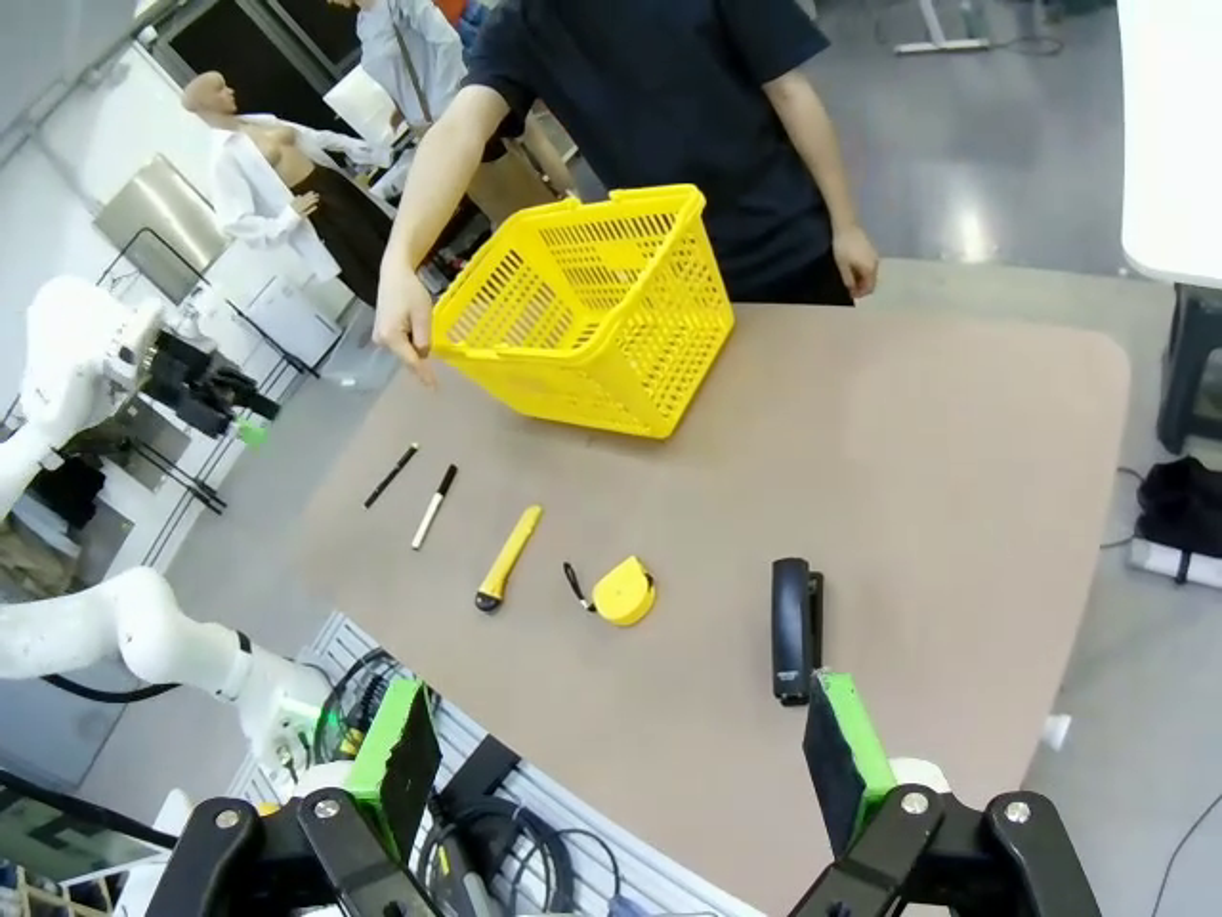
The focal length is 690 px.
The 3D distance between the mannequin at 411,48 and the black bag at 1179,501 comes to 2.362 m.
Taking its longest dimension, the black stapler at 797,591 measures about 0.118 m.
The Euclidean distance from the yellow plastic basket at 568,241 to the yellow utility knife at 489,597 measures 0.479 m.
